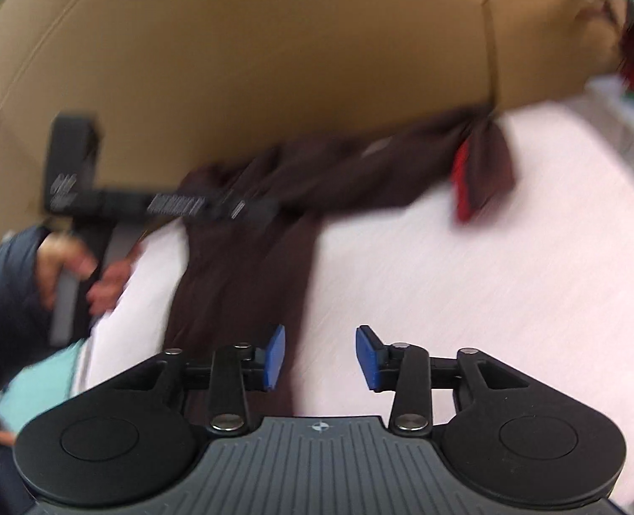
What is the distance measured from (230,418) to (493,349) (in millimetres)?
194

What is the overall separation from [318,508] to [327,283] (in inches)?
9.84

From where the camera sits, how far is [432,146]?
0.28 metres

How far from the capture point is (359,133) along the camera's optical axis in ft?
1.23

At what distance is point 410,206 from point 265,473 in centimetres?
28.2

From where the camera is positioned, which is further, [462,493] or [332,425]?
[332,425]

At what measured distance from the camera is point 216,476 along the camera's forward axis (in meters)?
0.04

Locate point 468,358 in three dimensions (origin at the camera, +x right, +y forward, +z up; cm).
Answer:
(4.8, 8.6, -3.1)

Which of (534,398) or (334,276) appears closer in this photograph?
(534,398)

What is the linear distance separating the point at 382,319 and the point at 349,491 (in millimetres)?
207

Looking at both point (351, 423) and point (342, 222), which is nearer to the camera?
point (351, 423)

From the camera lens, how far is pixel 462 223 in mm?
252

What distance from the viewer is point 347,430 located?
0.183ft

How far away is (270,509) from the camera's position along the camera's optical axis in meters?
0.04

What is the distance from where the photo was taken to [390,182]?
0.29m

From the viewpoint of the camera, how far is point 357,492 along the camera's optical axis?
4.0cm

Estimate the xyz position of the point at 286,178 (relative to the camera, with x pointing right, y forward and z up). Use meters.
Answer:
(-0.033, 0.332, 0.086)
